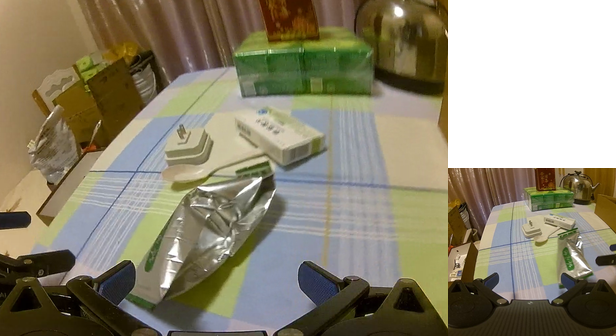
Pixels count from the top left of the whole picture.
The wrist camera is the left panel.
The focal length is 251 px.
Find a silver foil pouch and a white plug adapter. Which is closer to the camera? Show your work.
Silver foil pouch: pixel (213, 229), depth ≈ 22.4 cm
White plug adapter: pixel (188, 146), depth ≈ 34.2 cm
Depths: 22.4 < 34.2
Closer to the camera: silver foil pouch
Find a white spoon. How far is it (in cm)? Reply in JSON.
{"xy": [184, 172], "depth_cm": 33.3}
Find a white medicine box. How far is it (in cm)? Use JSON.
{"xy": [280, 132], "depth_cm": 30.4}
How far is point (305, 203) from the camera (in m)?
0.257
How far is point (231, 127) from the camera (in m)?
0.400
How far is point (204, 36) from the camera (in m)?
1.216
